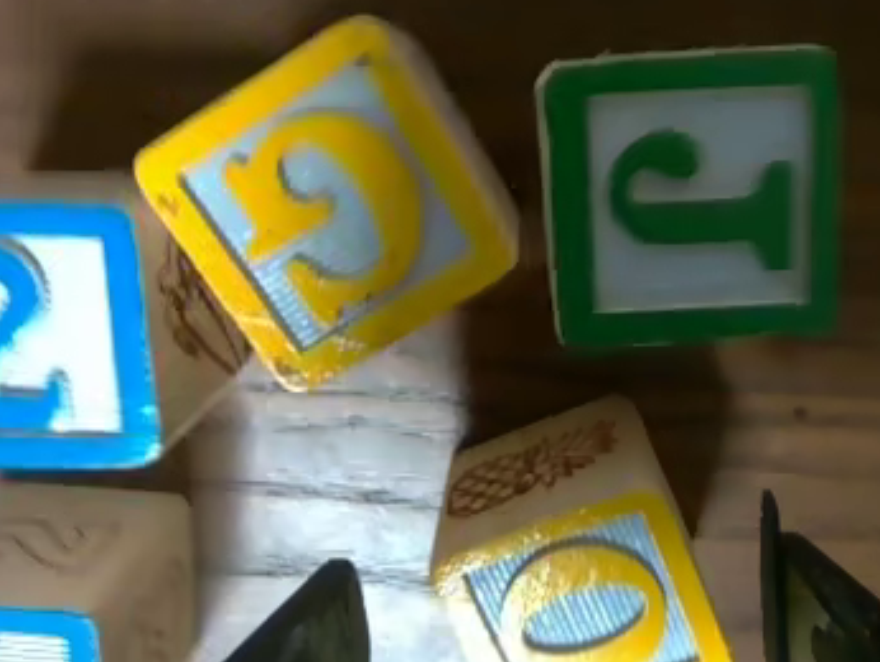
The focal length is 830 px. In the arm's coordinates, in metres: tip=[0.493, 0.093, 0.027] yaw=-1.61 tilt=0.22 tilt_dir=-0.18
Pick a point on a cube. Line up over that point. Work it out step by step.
Cube: at (565, 576)
Going straight down, the gripper lands at: (541, 610)
Offset right in the image ≈ 0.003 m
Offset up in the image ≈ 0.005 m
Image right, in the arm's axes = (cos(yaw), sin(yaw)) = (cos(-1.61), sin(-1.61)) = (-0.039, -0.999)
Image up, in the arm's axes = (-sin(yaw), cos(yaw)) = (0.999, -0.039)
Move = offset right × image right + offset up × image up = 0.003 × (-0.039, -0.999) + 0.005 × (0.999, -0.039) = (0.005, -0.003) m
Target = tip + move = (0.493, 0.093) + (0.005, -0.003) = (0.498, 0.090) m
Distance to move = √(0.005² + (-0.003)²) = 0.006 m
Already lined up (within 0.02 m)? 0.006 < 0.02, so yes
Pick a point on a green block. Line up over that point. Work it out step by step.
Green block: at (690, 138)
Going straight down, the gripper lands at: (541, 610)
Offset right in the image ≈ 0.015 m
Offset up in the image ≈ 0.055 m
Image right, in the arm's axes = (cos(yaw), sin(yaw)) = (cos(-1.61), sin(-1.61)) = (-0.039, -0.999)
Image up, in the arm's axes = (-sin(yaw), cos(yaw)) = (0.999, -0.039)
Move = offset right × image right + offset up × image up = 0.015 × (-0.039, -0.999) + 0.055 × (0.999, -0.039) = (0.054, -0.017) m
Target = tip + move = (0.493, 0.093) + (0.054, -0.017) = (0.547, 0.076) m
Distance to move = √(0.054² + (-0.017)²) = 0.057 m
Already lined up (within 0.02 m)? 0.057 ≥ 0.02, so no
